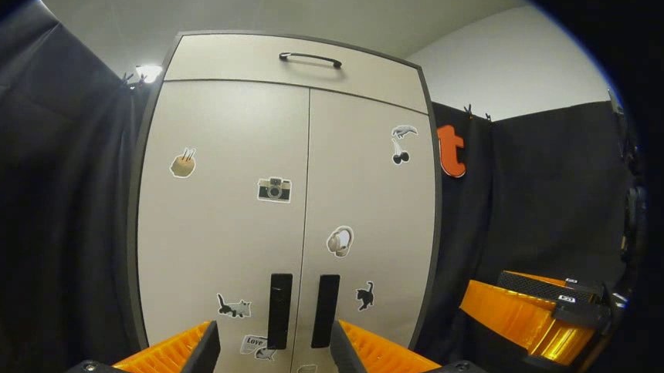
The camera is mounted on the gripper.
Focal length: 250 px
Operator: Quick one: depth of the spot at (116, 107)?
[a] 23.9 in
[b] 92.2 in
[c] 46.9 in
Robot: a
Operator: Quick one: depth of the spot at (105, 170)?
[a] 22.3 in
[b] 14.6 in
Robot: a
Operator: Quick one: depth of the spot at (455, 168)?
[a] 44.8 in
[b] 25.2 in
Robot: a
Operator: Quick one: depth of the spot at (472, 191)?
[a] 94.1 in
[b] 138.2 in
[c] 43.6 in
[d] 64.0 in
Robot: c
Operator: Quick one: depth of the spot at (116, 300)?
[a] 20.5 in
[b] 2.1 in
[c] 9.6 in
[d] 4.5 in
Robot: a
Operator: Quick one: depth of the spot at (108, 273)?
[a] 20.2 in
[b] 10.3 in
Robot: a
